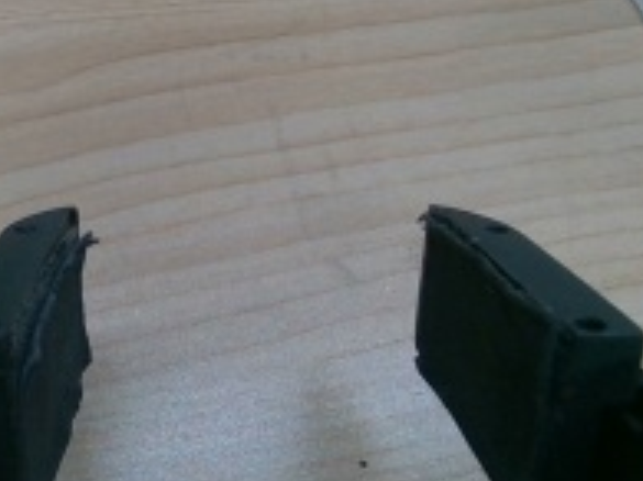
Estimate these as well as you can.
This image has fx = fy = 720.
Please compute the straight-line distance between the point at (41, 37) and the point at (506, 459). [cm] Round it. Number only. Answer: 12
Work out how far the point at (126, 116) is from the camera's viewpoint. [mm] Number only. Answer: 143
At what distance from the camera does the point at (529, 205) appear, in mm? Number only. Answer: 156
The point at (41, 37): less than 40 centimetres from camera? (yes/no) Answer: yes
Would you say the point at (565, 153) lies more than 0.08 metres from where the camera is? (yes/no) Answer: yes
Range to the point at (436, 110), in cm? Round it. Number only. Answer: 16
